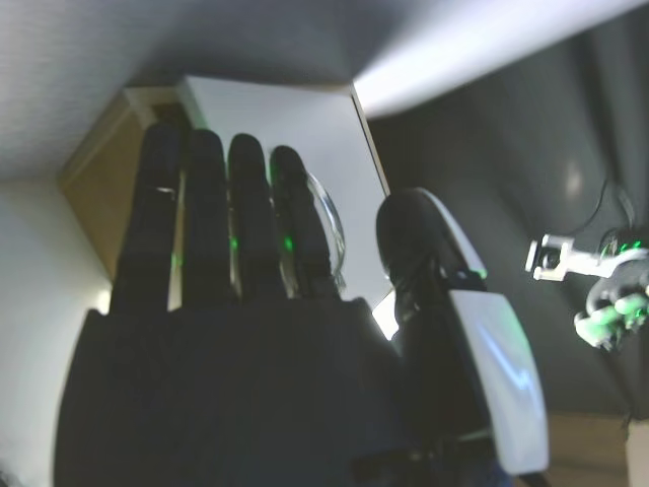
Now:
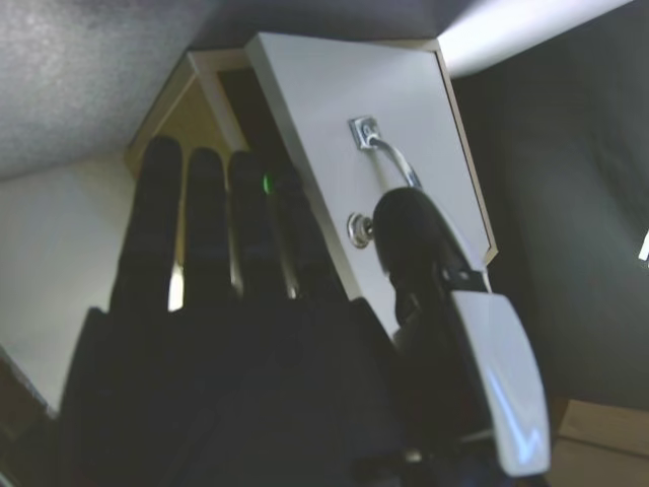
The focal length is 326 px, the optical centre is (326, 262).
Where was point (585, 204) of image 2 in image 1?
[496, 227]
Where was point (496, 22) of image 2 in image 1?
[403, 73]
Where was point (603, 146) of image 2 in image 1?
[506, 178]
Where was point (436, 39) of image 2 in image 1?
[352, 84]
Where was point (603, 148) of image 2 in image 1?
[506, 179]
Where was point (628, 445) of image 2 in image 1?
[559, 448]
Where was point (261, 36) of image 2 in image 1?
[187, 77]
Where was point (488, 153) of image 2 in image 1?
[412, 184]
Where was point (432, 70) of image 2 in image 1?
[350, 112]
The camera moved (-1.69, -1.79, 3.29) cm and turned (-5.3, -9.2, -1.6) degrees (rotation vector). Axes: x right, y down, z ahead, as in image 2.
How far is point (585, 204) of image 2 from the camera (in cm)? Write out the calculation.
Match in image 1: (496, 227)
Lens distortion: too large to triangulate
Depth: about 73.5 cm
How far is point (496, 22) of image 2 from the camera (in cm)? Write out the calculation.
Match in image 1: (403, 73)
Lens distortion: too large to triangulate
Depth: about 37.9 cm
